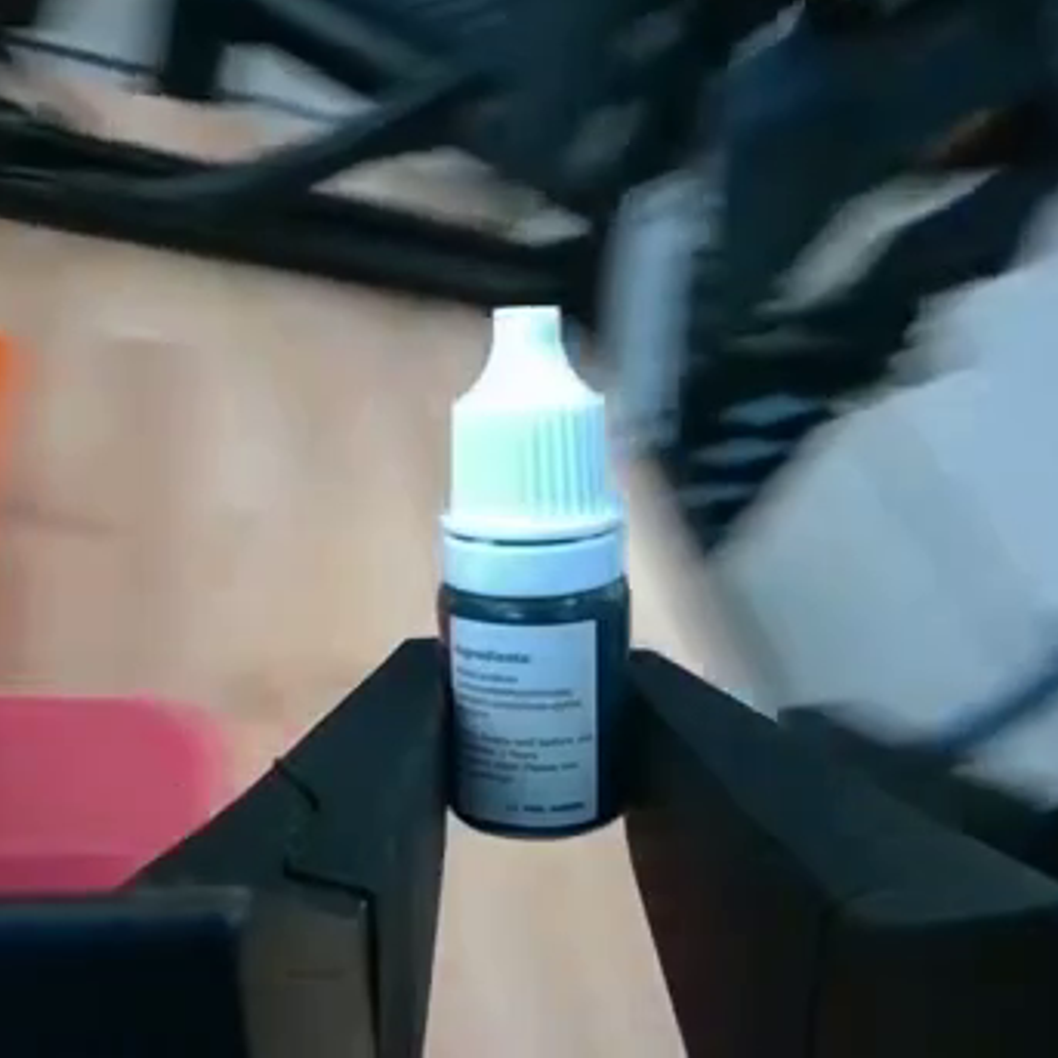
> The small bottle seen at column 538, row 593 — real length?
5 cm.
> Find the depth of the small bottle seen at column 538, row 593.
9 cm.
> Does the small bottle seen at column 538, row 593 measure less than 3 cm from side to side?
Yes.
